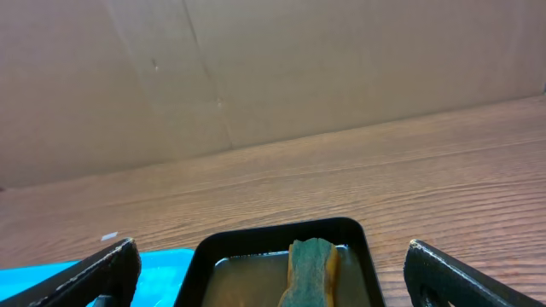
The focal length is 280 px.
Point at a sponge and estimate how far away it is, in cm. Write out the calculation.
Position in the image: (313, 252)
Endpoints: (288, 271), (334, 276)
Size in the image = √((334 − 288)² + (276 − 271)²) = 46 px
Real size ≈ 4.5 cm
Distance = focal length × real size / size in the image = 280 × 4.5 / 46 = 27.4 cm
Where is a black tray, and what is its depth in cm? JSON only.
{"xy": [264, 240], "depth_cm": 32.7}
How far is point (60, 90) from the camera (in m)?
0.62
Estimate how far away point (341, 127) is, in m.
0.62
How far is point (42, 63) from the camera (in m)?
0.59
